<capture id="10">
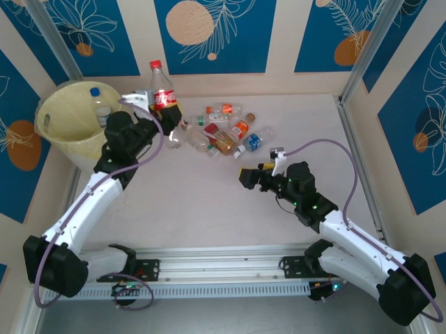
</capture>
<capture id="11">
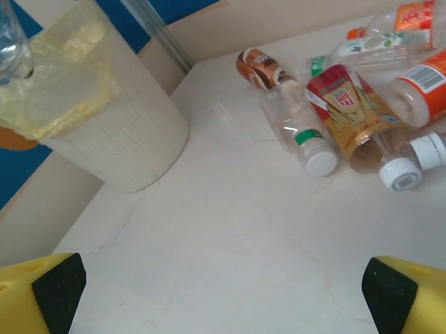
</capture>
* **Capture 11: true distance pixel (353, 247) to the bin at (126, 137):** 0.39 m
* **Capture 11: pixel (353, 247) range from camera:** 0.28 m
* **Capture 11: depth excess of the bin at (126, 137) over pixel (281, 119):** 0.12 m
